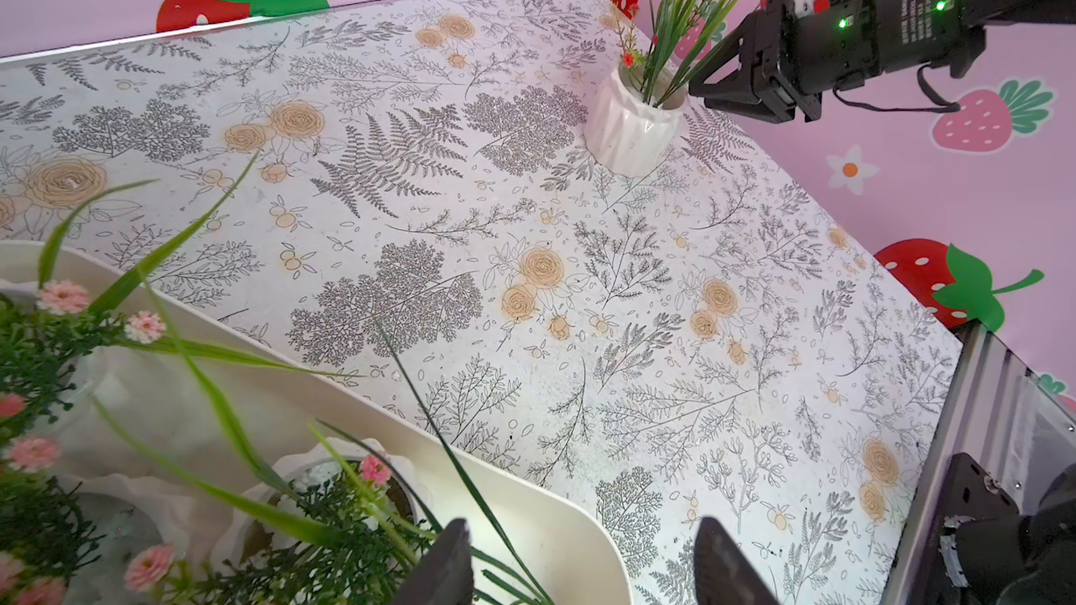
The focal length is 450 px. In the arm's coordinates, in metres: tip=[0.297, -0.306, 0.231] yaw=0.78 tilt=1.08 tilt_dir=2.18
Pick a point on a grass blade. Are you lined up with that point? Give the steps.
Grass blade: at (115, 292)
Where the gripper would land if it went straight down: (480, 577)
Error right in the picture ≈ -0.162 m
Error up in the picture ≈ 0.081 m
Picture right, in the arm's axes = (cos(yaw), sin(yaw)) = (cos(0.78), sin(0.78)) = (0.711, 0.703)
Picture up, in the arm's axes = (-sin(yaw), cos(yaw)) = (-0.703, 0.711)
Move = error right · picture right + error up · picture up = -0.162 · (0.711, 0.703) + 0.081 · (-0.703, 0.711) = (-0.172, -0.056) m
Target = tip + move = (0.297, -0.306) + (-0.172, -0.056) = (0.125, -0.362) m
Length of the move = √((-0.172)² + (-0.056)²) = 0.181 m
Lined up (within 0.02 m)? 0.181 ≥ 0.02, so no
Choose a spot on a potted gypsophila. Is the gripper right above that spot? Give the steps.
Potted gypsophila: at (637, 109)
Where the gripper would land if it went straight down: (480, 577)
Error right in the picture ≈ 0.090 m
Error up in the picture ≈ 0.347 m
Picture right, in the arm's axes = (cos(yaw), sin(yaw)) = (cos(0.78), sin(0.78)) = (0.711, 0.703)
Picture up, in the arm's axes = (-sin(yaw), cos(yaw)) = (-0.703, 0.711)
Move = error right · picture right + error up · picture up = 0.090 · (0.711, 0.703) + 0.347 · (-0.703, 0.711) = (-0.180, 0.310) m
Target = tip + move = (0.297, -0.306) + (-0.180, 0.310) = (0.117, 0.004) m
Length of the move = √((-0.180)² + 0.310²) = 0.358 m
Lined up (within 0.02 m)? 0.358 ≥ 0.02, so no
